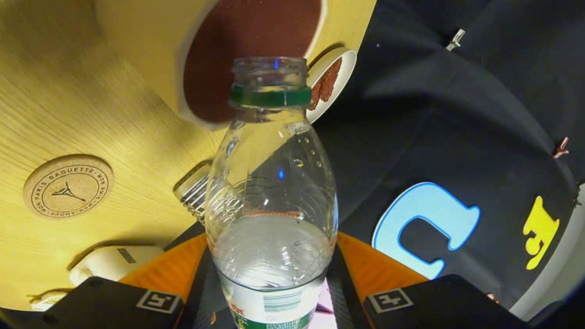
Depth estimate for the round cork coaster @ (68,187), please.
A) 139 millimetres
B) 205 millimetres
C) 300 millimetres
D) 95 millimetres
B
What depth would a depth sensor at the camera report for the point at (471,165)?
A) 695 millimetres
B) 1012 millimetres
A
Answer this for the image: the point at (470,80) closer to the camera than the point at (407,244)?
A) No
B) Yes
A
distance from camera to the point at (337,157)?
A) 392 millimetres
B) 676 millimetres
B
